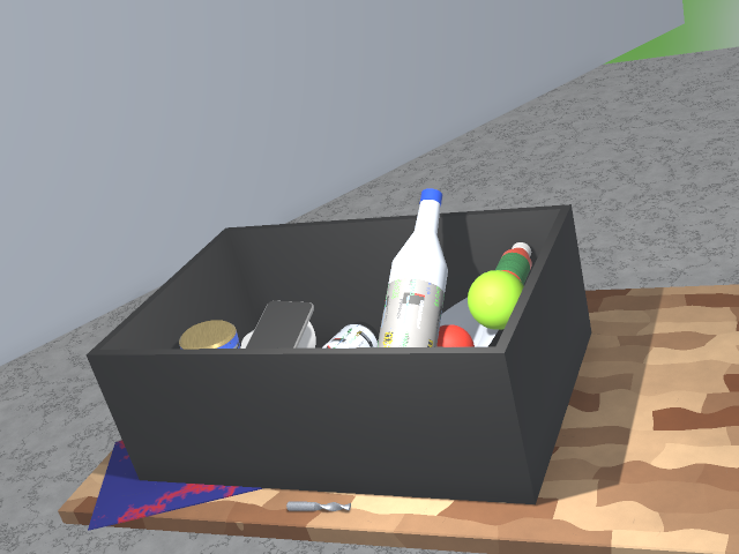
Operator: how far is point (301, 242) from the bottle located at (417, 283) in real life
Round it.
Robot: Roughly 0.4 meters.
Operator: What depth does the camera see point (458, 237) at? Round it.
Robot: Roughly 1.5 meters.
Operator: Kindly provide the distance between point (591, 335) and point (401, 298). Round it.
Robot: Roughly 0.4 meters.
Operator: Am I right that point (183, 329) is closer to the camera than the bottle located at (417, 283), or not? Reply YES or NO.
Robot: NO.
